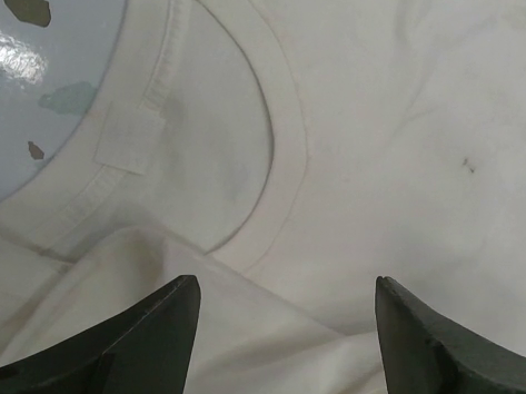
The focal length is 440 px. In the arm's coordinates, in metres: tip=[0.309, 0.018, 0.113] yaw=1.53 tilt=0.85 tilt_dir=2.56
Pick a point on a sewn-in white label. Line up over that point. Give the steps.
Sewn-in white label: pixel (132, 129)
Where the gripper would land: (195, 232)
Gap right in the picture ≈ -0.030 m
Gap up in the picture ≈ 0.054 m
Picture right, in the arm's axes = (cos(yaw), sin(yaw)) = (cos(1.53), sin(1.53)) = (0.041, 0.999)
Picture up, in the arm's axes = (-sin(yaw), cos(yaw)) = (-0.999, 0.041)
Move = gap right × picture right + gap up × picture up = -0.030 × (0.041, 0.999) + 0.054 × (-0.999, 0.041) = (-0.055, -0.028) m
New position = tip + move = (0.309, 0.018) + (-0.055, -0.028) = (0.254, -0.010) m
Distance to move = √((-0.055)² + (-0.028)²) = 0.062 m
Lined up already (within 0.02 m)? 0.062 ≥ 0.02, so no
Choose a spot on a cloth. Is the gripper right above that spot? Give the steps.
Cloth: pixel (449, 157)
Where the gripper would land: (195, 232)
Gap right in the picture ≈ 0.199 m
Gap up in the picture ≈ 0.040 m
Picture right, in the arm's axes = (cos(yaw), sin(yaw)) = (cos(1.53), sin(1.53)) = (0.041, 0.999)
Picture up, in the arm's axes = (-sin(yaw), cos(yaw)) = (-0.999, 0.041)
Move = gap right × picture right + gap up × picture up = 0.199 × (0.041, 0.999) + 0.040 × (-0.999, 0.041) = (-0.032, 0.200) m
New position = tip + move = (0.309, 0.018) + (-0.032, 0.200) = (0.277, 0.218) m
Distance to move = √((-0.032)² + 0.200²) = 0.203 m
Lined up (within 0.02 m)? 0.203 ≥ 0.02, so no
